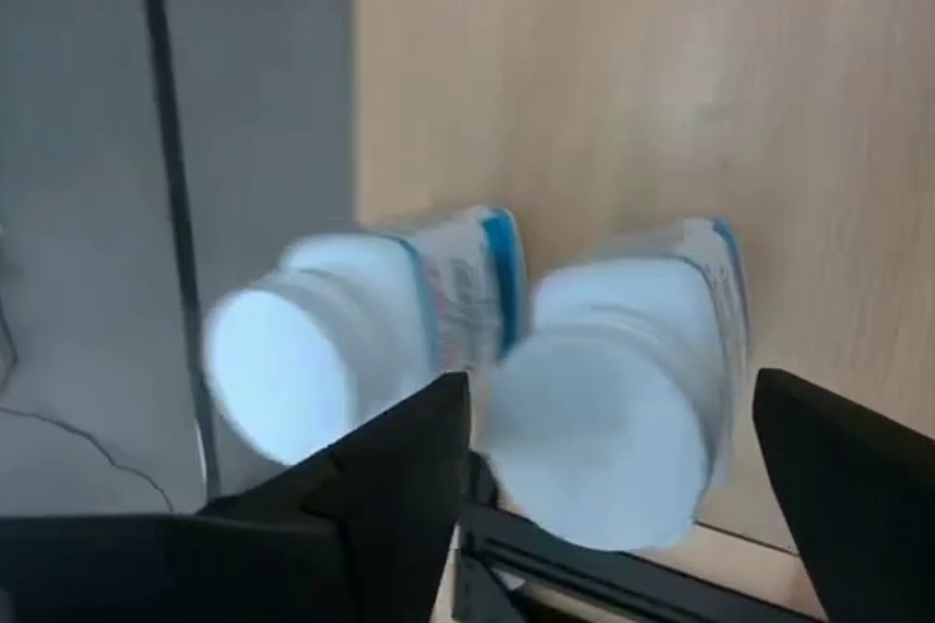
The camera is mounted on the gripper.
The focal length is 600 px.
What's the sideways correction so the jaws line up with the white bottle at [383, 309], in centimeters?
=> 4.7 cm left
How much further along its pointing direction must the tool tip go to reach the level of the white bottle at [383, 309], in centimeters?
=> roughly 2.2 cm
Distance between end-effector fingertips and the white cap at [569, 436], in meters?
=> roughly 0.016 m
